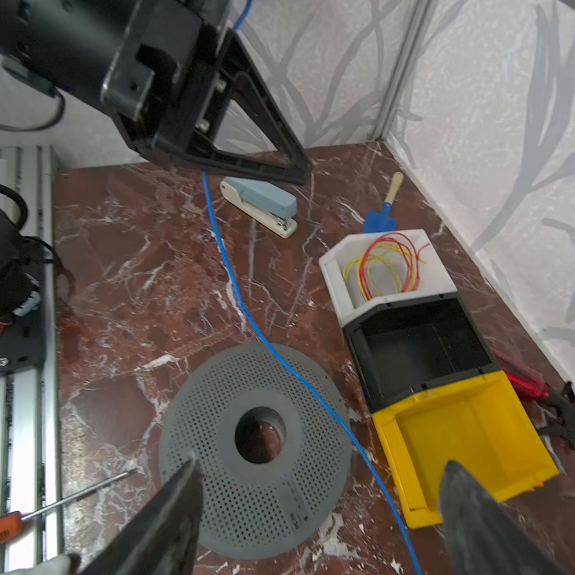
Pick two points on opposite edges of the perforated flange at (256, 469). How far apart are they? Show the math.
Real span ≈ 19.0 cm
Opposite edges: (182, 389), (313, 532)
Span in pixels = sqrt((313 - 182)^2 + (532 - 389)^2) = 194 px
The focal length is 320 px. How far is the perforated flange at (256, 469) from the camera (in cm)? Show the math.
Depth = focal length * real span / span in pixels = 320 * 19.0 / 194 = 31.3 cm
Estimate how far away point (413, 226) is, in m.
0.676
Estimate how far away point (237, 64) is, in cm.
16.5
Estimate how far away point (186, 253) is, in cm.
53.2
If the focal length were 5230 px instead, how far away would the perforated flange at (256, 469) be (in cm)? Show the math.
Depth = focal length * real span / span in pixels = 5230 * 19.0 / 194 = 512.2 cm
